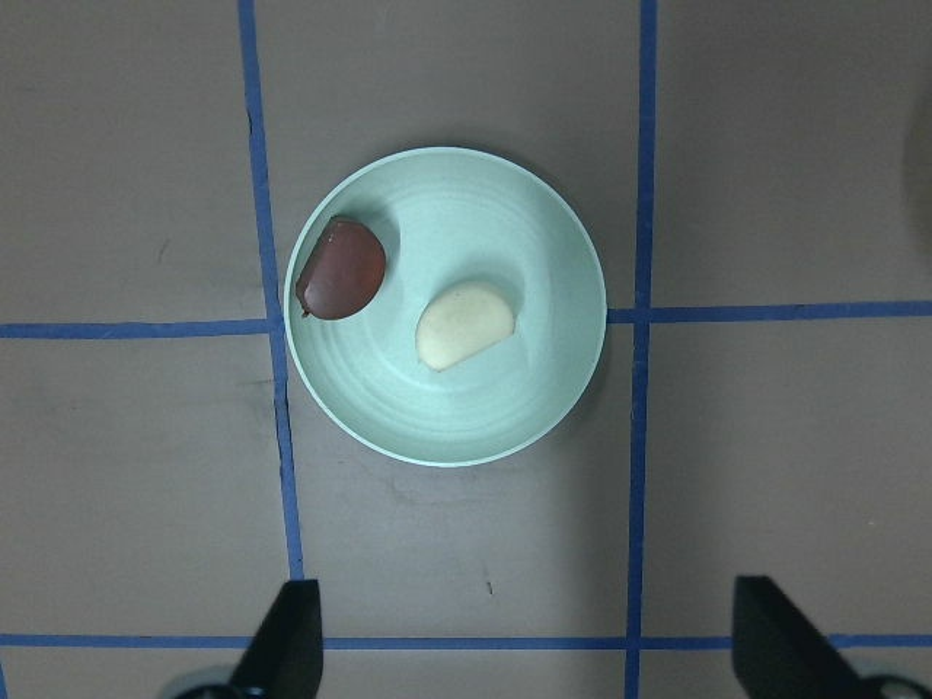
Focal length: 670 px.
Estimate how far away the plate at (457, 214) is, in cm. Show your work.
Real span ≈ 19.7 cm
Edges: (285, 320), (604, 293)
Apparent span = sqrt((604 - 285)^2 + (320 - 293)^2) = 320 px
Depth = focal length * real span / apparent span = 670 * 19.7 / 320 = 41.2 cm
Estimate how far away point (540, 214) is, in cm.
41.5
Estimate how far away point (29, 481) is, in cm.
47.8
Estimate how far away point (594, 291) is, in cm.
41.1
